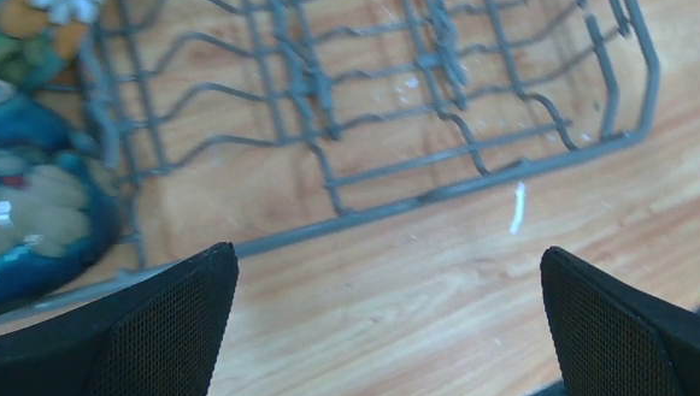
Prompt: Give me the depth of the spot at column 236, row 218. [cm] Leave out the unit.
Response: 31.1

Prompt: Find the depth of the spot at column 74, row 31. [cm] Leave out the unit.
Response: 24.6

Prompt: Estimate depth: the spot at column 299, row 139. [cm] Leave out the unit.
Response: 31.8

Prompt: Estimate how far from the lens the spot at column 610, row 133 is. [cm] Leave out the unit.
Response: 34.6

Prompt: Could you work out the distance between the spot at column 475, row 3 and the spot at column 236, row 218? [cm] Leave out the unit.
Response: 21.4

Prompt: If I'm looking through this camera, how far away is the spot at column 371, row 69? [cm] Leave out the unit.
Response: 33.3

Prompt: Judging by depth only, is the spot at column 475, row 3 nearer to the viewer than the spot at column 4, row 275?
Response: no

